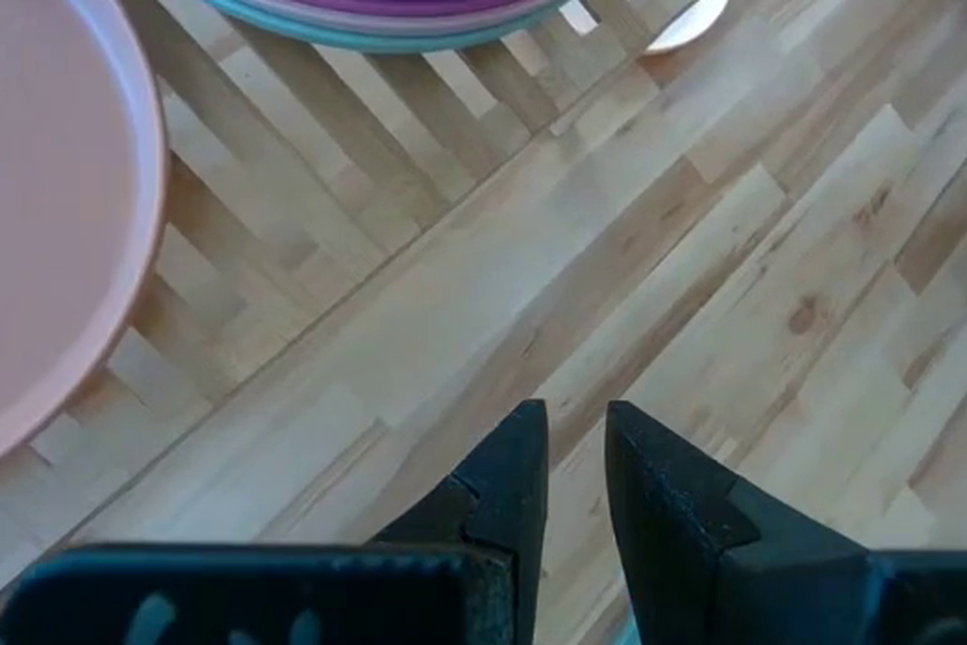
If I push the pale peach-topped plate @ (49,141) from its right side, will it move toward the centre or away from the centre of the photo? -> away from the centre
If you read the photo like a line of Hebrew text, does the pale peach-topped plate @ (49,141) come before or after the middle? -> after
